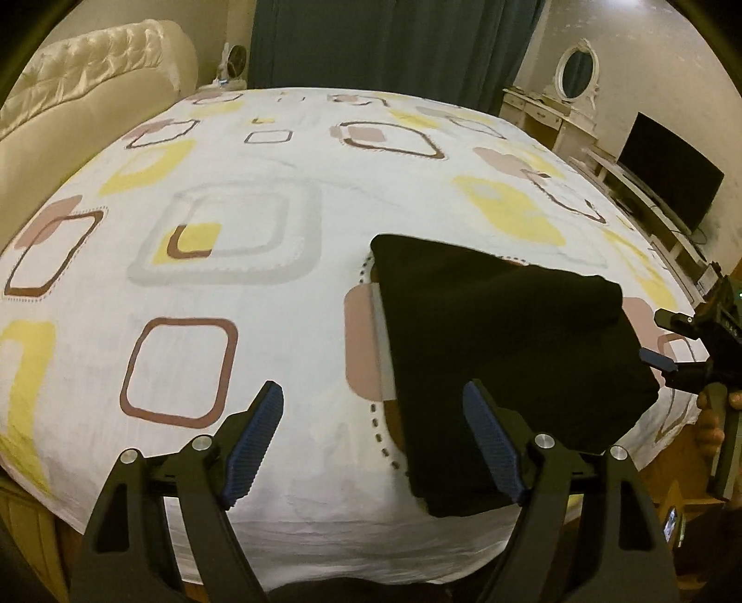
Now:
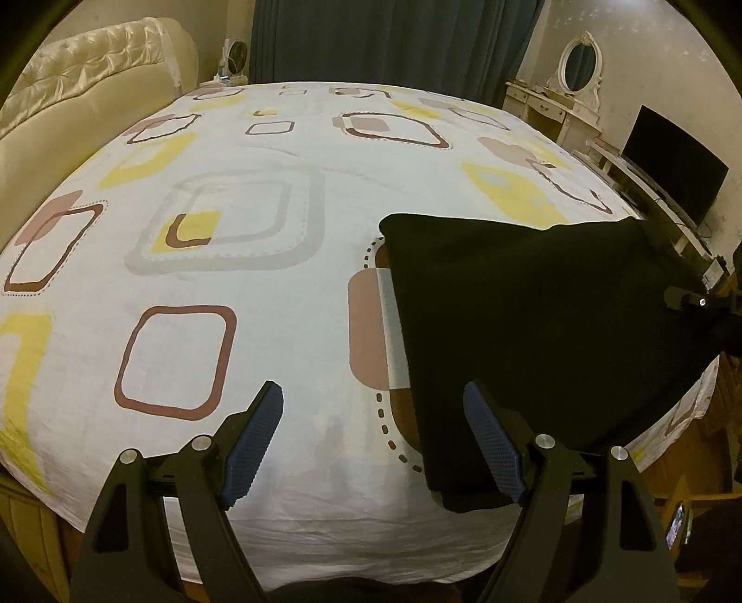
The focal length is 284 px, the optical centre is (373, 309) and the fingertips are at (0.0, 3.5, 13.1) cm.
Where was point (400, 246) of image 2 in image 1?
[389, 265]
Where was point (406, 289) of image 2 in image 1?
[393, 308]
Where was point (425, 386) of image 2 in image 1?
[414, 397]
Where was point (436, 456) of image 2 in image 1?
[422, 464]
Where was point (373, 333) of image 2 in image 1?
[366, 347]
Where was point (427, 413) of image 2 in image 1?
[413, 423]
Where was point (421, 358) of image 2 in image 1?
[409, 372]
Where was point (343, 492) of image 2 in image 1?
[339, 496]
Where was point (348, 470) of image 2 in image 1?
[343, 476]
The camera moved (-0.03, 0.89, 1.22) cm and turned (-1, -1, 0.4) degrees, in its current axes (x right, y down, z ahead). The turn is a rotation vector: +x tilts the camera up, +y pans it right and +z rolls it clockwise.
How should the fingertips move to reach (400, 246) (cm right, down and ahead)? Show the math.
Match in image 1: (389, 265)
Lens distortion: too large to triangulate
Estimated depth ≈ 23.7 cm
Right of the camera ≈ 2.4 cm
Down from the camera ≈ -5.4 cm
Offset = (right, down, depth) - fingertips = (2.4, -5.4, 23.7) - (0.0, 3.5, 13.1) = (2.4, -8.9, 10.6) cm
Between the fingers? no
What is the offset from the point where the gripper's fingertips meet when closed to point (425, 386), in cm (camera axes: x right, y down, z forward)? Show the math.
Match in image 1: (414, 397)
Lens distortion: small
With the camera's turn undone = (414, 397) rotated by (1, 1, -0.4) degrees = (419, 392)
Disparity in x = 419 - 425 = -6 px, too small to triangulate
Estimated depth ≈ 16.5 cm
Right of the camera ≈ 3.2 cm
Down from the camera ≈ 4.6 cm
Offset = (right, down, depth) - fingertips = (3.2, 4.6, 16.5) - (0.0, 3.5, 13.1) = (3.2, 1.1, 3.4) cm
Between the fingers? no
